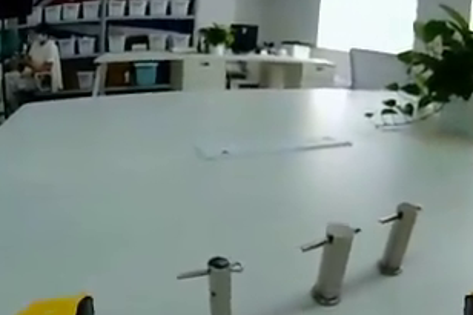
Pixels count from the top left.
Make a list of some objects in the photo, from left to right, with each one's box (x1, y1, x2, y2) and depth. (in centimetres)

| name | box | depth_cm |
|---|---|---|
| white storage bin | [77, 37, 97, 55] | 434.9 |
| white storage bin | [81, 0, 100, 20] | 419.5 |
| white desk | [94, 51, 335, 95] | 287.1 |
| green potted plant | [201, 23, 233, 55] | 330.1 |
| black monitor | [230, 25, 258, 54] | 377.4 |
| office chair | [349, 49, 410, 89] | 170.8 |

